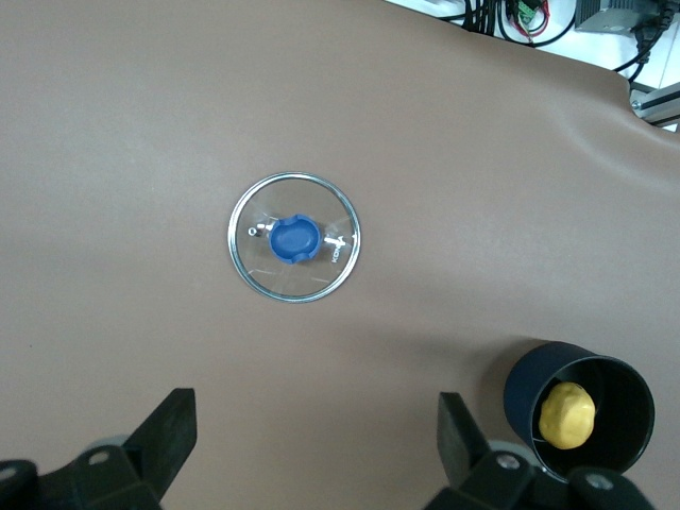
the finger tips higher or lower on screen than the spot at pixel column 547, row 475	higher
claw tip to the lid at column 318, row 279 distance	39.5 cm
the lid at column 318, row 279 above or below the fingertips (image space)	above
